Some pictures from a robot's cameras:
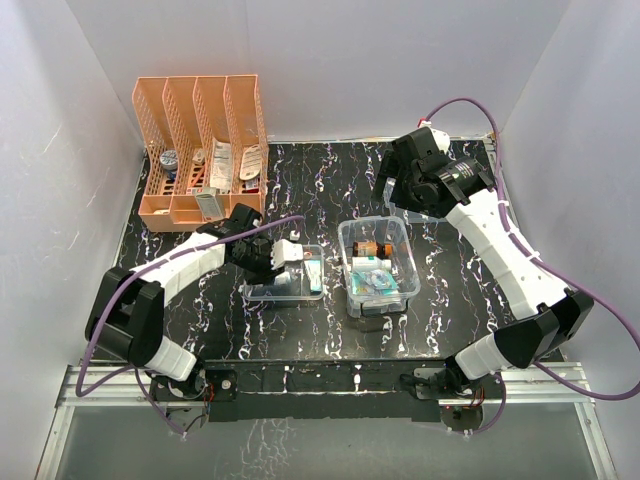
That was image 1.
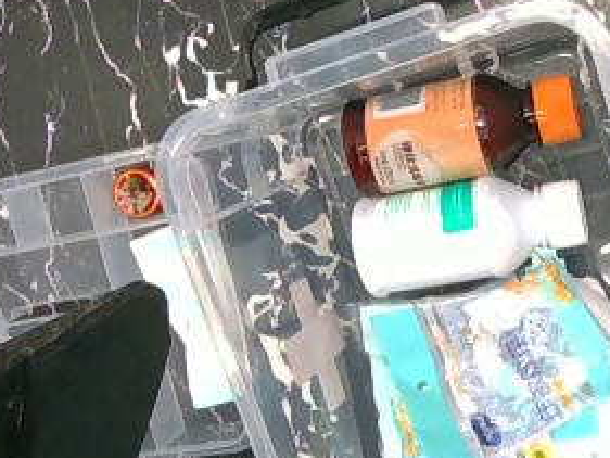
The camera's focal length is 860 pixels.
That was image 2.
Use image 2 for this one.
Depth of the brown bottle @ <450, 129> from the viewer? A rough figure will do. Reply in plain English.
Roughly 35 centimeters.
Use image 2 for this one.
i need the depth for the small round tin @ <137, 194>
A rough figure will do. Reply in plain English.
It's roughly 45 centimeters from the lens.
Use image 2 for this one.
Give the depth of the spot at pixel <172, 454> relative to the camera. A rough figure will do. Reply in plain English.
Its depth is about 47 centimeters.
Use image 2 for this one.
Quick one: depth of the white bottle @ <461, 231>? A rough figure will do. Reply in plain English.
Approximately 36 centimeters.
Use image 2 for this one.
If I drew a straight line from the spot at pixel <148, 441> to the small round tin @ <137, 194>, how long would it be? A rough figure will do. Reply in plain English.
Looks like 14 centimeters.
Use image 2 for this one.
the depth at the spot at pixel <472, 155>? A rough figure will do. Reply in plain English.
35 centimeters.
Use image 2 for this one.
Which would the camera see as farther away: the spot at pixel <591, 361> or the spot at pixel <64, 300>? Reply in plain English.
The spot at pixel <64, 300> is further.
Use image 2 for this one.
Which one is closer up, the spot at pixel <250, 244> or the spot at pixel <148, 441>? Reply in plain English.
The spot at pixel <250, 244> is nearer.
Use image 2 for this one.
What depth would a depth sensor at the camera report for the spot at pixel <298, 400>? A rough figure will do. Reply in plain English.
About 35 centimeters.
